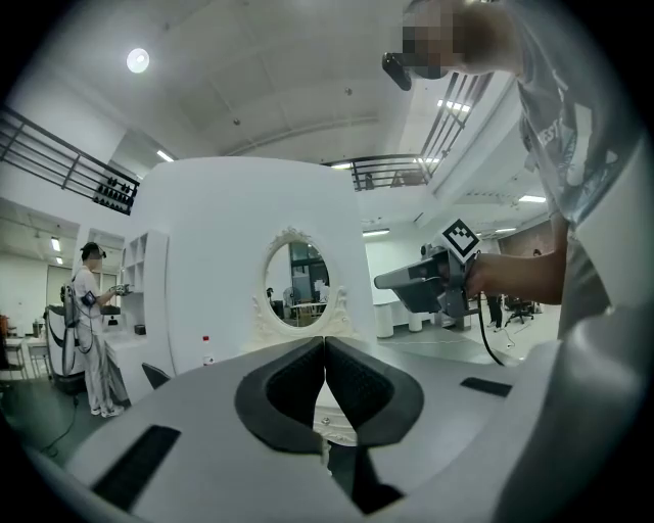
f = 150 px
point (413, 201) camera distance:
257.9 centimetres
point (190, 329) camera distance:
106.6 centimetres
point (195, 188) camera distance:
132.9 centimetres
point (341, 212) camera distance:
103.0 centimetres
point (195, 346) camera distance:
103.1 centimetres
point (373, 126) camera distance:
366.5 centimetres
